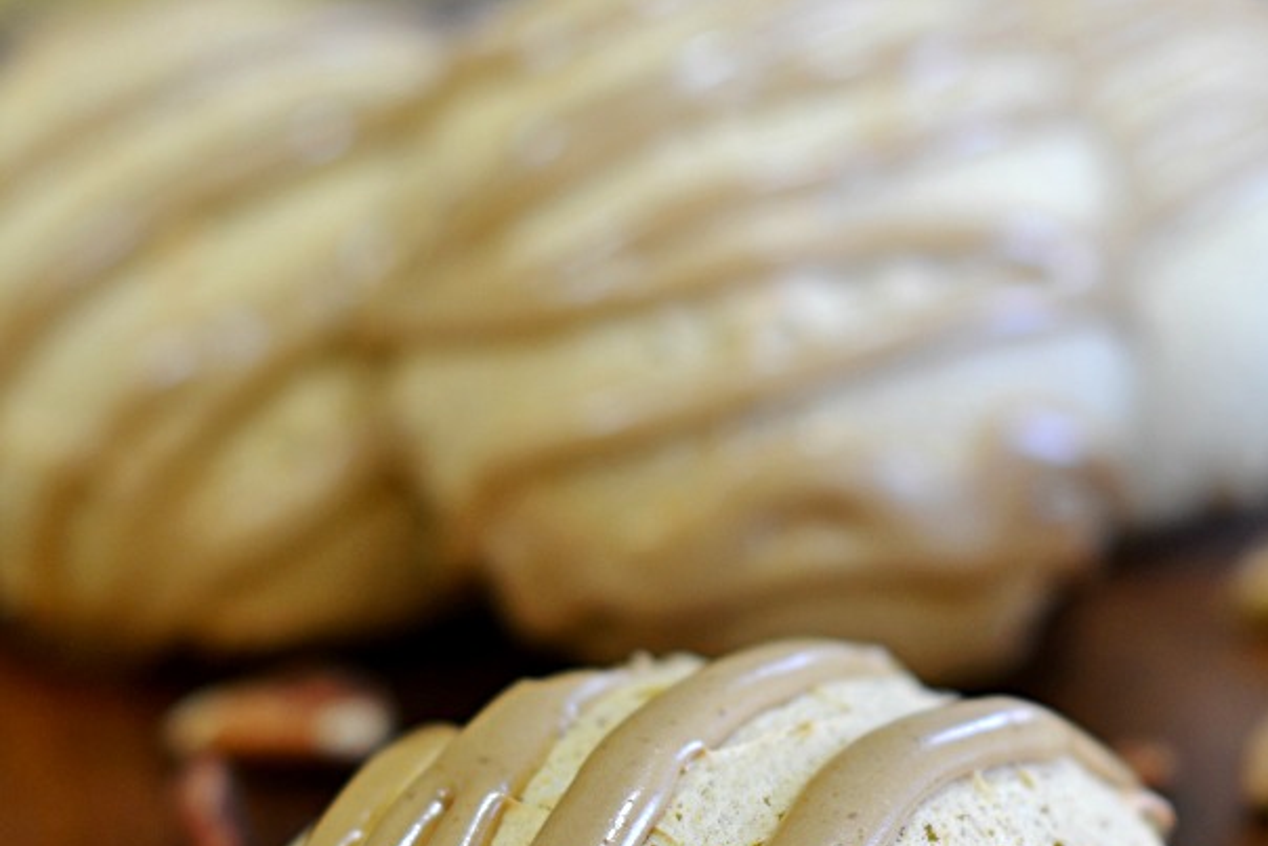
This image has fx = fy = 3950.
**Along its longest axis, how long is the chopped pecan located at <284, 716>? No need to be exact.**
17 millimetres

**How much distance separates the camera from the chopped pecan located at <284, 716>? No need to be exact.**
293 millimetres

